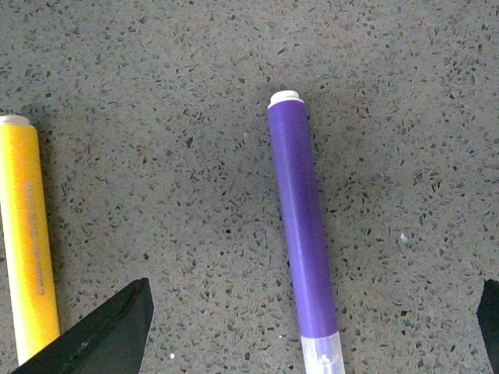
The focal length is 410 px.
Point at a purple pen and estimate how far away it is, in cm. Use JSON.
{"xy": [286, 109], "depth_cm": 15.8}
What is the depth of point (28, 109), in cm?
17.3
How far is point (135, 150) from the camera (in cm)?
17.1
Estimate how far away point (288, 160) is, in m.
0.158
